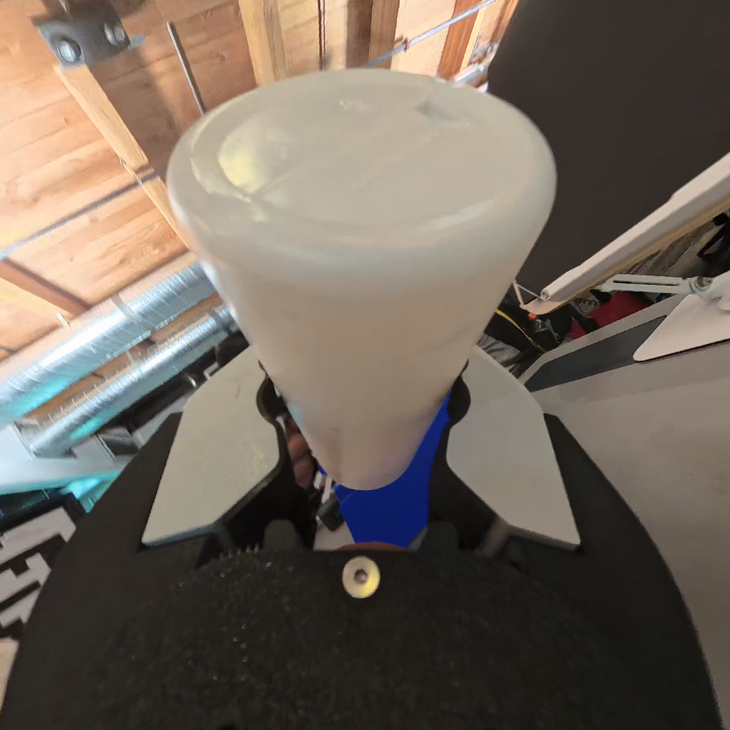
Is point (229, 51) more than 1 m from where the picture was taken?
Yes.
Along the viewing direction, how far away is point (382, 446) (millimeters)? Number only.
109
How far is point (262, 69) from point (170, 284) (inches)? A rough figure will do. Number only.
72
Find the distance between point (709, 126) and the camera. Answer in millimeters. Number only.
208
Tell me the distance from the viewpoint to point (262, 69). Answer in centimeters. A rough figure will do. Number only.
226
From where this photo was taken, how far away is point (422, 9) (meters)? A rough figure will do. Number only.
2.90
